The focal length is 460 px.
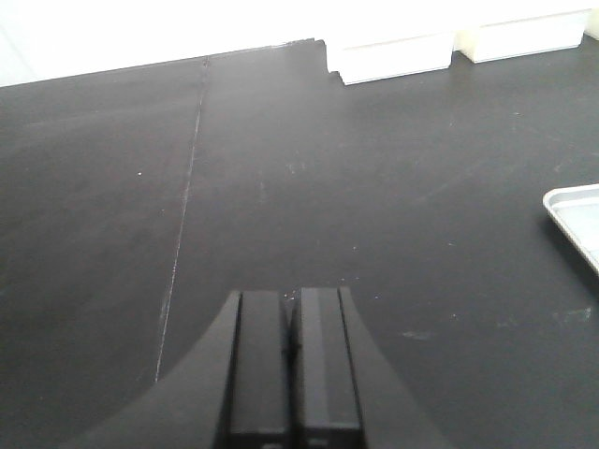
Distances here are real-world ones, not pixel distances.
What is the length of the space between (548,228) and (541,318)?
0.08 m

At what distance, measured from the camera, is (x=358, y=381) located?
0.08 meters

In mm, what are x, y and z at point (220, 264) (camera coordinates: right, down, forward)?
(-50, 42, 334)

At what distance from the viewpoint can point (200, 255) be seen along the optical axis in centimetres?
34.5

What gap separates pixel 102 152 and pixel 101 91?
0.20 m

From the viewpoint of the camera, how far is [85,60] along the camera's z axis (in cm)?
72.5

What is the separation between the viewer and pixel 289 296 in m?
0.30

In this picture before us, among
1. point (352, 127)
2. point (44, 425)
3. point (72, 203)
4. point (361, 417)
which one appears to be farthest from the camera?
point (352, 127)

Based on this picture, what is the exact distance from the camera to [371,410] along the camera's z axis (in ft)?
0.23

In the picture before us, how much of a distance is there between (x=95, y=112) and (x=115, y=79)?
0.370 ft

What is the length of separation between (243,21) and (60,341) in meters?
0.56

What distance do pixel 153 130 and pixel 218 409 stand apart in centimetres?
50.4

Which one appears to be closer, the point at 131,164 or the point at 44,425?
the point at 44,425

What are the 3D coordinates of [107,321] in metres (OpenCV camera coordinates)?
(-0.120, 0.076, 0.305)

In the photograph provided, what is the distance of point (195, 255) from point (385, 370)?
0.912ft

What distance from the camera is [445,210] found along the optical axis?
0.35 m

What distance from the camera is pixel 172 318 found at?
299 millimetres

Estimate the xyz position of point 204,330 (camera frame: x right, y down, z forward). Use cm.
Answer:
(-5.3, 7.8, 28.8)

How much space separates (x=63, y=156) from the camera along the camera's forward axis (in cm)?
51.1

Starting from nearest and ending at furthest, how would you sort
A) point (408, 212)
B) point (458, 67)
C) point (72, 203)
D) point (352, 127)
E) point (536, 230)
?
point (536, 230)
point (408, 212)
point (72, 203)
point (352, 127)
point (458, 67)

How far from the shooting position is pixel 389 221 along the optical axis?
348mm

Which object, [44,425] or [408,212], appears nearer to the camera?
[44,425]

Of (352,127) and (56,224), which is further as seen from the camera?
(352,127)
